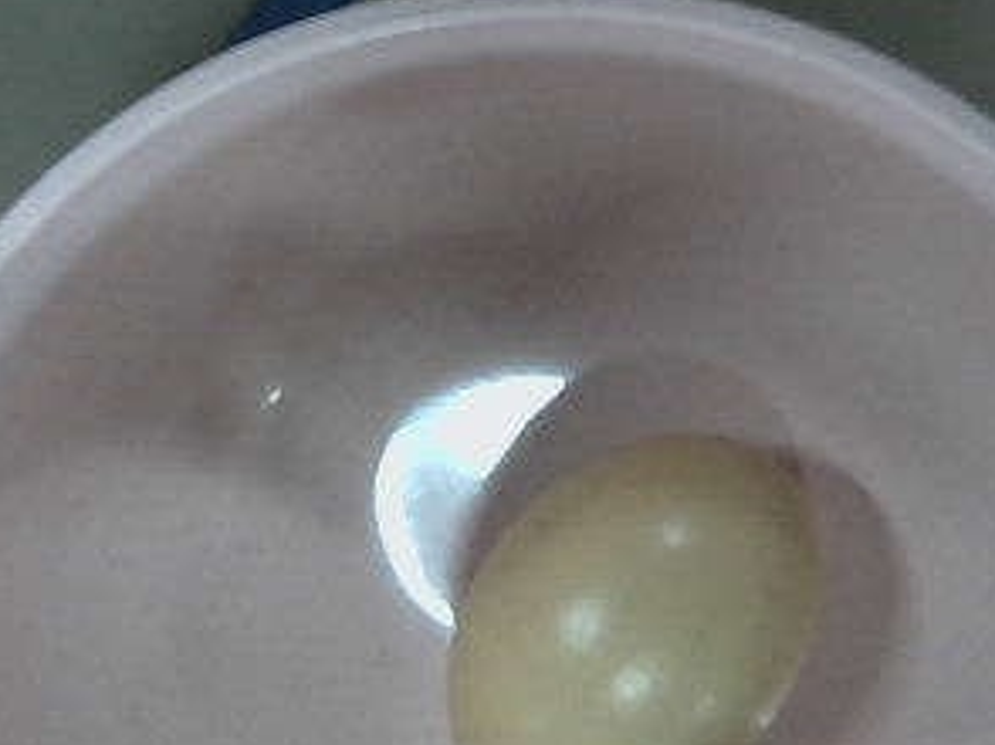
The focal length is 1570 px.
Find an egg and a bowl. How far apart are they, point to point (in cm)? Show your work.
Egg: pixel (644, 611), depth ≈ 19.2 cm
Bowl: pixel (428, 248), depth ≈ 20.7 cm
Offset in the image plane ≈ 5.3 cm
Depth offset = 20.7 − 19.2 = 1.5 cm
Total distance = √(offset in the image plane² + depth offset²) = √(5.3² + 1.5²) = 5.5 cm
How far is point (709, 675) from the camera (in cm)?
19.4
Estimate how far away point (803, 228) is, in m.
0.196
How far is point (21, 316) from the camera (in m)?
0.163
